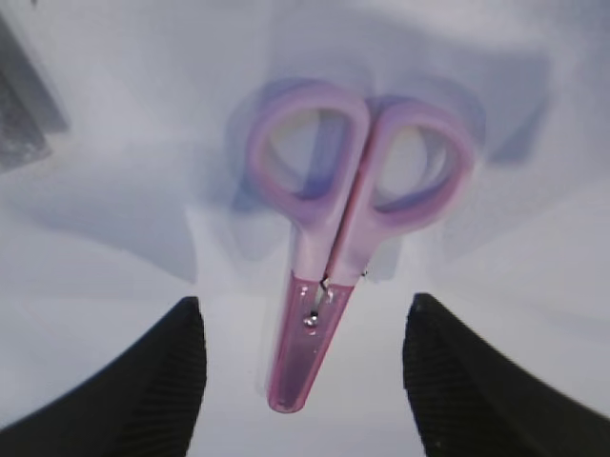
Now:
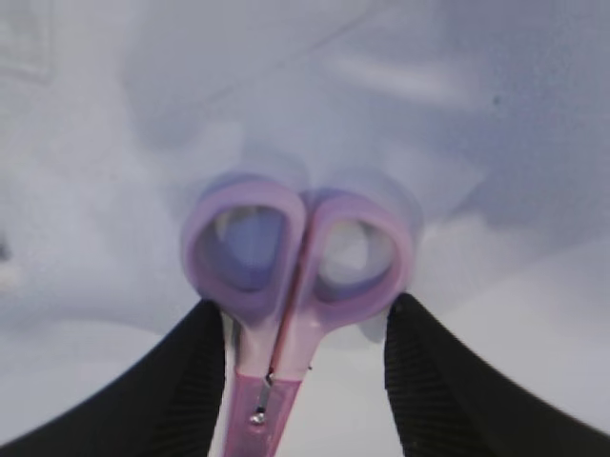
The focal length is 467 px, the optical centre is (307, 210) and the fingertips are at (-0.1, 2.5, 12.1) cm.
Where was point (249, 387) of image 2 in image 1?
[304, 291]
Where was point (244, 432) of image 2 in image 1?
[298, 333]
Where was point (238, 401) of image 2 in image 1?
[294, 303]
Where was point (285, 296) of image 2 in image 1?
[345, 201]
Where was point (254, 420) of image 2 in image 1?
[307, 322]
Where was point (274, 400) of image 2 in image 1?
[326, 305]
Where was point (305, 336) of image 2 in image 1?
[361, 243]
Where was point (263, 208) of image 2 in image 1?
[327, 115]
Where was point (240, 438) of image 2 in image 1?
[294, 339]
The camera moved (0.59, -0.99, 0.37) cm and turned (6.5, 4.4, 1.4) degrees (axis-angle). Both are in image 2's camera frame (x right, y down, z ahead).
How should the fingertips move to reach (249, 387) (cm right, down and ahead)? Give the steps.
Same point in image 1: (304, 291)
Lens distortion: small
With the camera's turn undone = (304, 291) rotated by (-6.5, -4.4, -1.4) degrees = (270, 348)
Parallax in y = 348 - 387 = -39 px
Pixels from centre = 348 - 210 = 138 px
Depth = (focal length × move down - pixels from centre × move ahead) / parallax = (467 × (-0.99) - 138 × 0.37) / (-39) = (-462.33 - 51.06) / (-39) = -513.39 / (-39) = 13.2 cm
Right of the camera = (x - centre x) × depth / focal length = (249 - 307) × 13.2 / 467 = -1.6 cm
Down from the camera = (y - centre y) × depth / focal length = (387 - 210) × 13.2 / 467 = 5.0 cm
From the fingertips = (right, down, depth) - fingertips = (-1.6, 5.0, 13.2) - (-0.1, 2.5, 12.1) = (-1.5, 2.5, 1.1) cm
If I closed now, would that point be between the fingertips? no
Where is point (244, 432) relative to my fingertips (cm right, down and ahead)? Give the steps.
Same point in image 1: (298, 333)
Lens distortion: small
With the camera's turn undone = (298, 333) rotated by (-6.5, -4.4, -1.4) degrees = (265, 393)
Parallax in y = 393 - 432 = -39 px
Pixels from centre = 393 - 210 = 183 px
Depth = (focal length × move down - pixels from centre × move ahead) / parallax = (467 × (-0.99) - 183 × 0.37) / (-39) = (-462.33 - 67.71) / (-39) = -530.04 / (-39) = 13.6 cm
Right of the camera = (x - centre x) × depth / focal length = (244 - 307) × 13.6 / 467 = -1.8 cm
Down from the camera = (y - centre y) × depth / focal length = (432 - 210) × 13.6 / 467 = 6.5 cm
From the fingertips = (right, down, depth) - fingertips = (-1.8, 6.5, 13.6) - (-0.1, 2.5, 12.1) = (-1.7, 4.0, 1.5) cm
If I closed now, would that point be between the fingertips? no
